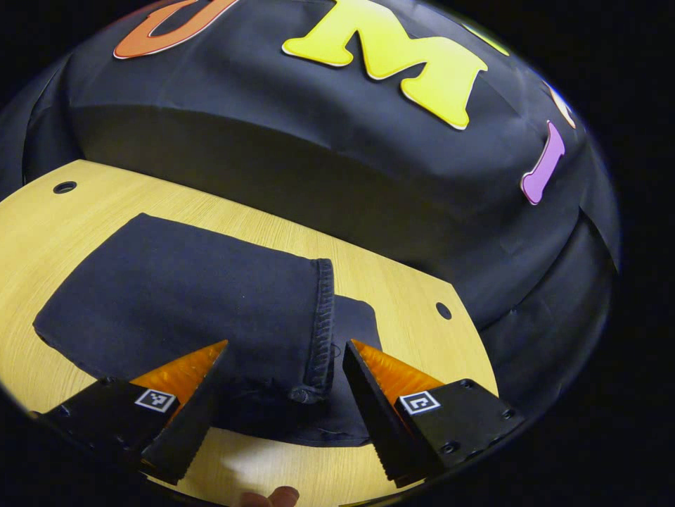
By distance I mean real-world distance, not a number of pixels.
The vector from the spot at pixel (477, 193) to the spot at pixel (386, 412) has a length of 50.3 cm.
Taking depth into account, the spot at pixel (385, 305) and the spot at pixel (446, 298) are 26.7 cm apart.
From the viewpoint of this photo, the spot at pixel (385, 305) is 39.5 cm away.
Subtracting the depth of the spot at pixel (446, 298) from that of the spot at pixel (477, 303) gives 18.8 cm.
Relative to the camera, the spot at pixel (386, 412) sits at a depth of 7.1 cm.
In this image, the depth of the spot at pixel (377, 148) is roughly 33.6 cm.
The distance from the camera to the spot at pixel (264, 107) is 26.6 cm.
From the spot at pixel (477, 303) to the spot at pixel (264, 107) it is 93.8 cm.
